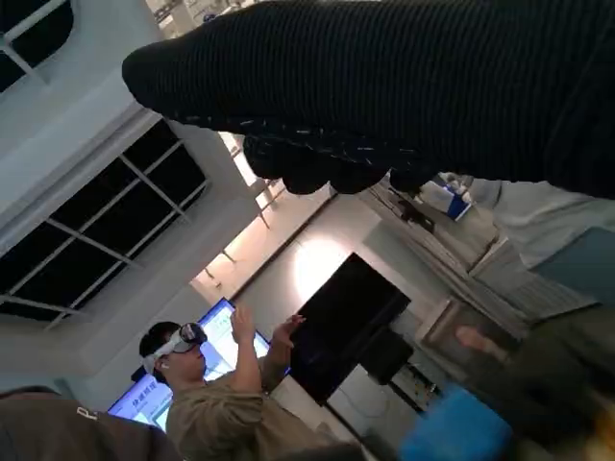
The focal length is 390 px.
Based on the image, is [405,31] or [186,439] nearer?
[405,31]

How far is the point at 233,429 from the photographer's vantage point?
939mm

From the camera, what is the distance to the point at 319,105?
0.070 metres

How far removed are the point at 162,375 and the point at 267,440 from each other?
1.342 feet

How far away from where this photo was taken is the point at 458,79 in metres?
0.058

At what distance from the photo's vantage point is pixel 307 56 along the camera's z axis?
6.7cm

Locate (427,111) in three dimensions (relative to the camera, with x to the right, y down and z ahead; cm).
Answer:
(1.9, -1.9, 6.2)

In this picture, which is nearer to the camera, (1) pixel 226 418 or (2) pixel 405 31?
(2) pixel 405 31

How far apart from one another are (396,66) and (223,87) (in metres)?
0.035

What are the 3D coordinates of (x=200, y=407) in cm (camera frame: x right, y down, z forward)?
(-27.5, 46.3, 99.7)

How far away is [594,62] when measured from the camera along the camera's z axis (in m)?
0.050

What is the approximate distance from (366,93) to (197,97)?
0.037 metres

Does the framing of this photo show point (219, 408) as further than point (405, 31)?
Yes

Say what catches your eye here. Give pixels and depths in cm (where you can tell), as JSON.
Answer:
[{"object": "headset", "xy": [191, 334]}, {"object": "glove", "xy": [384, 86], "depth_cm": 6.4}]

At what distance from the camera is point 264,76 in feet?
0.236

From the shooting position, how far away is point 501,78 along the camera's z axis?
0.183 ft

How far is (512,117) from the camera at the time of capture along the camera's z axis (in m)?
0.057

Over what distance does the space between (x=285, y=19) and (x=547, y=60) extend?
0.043 meters
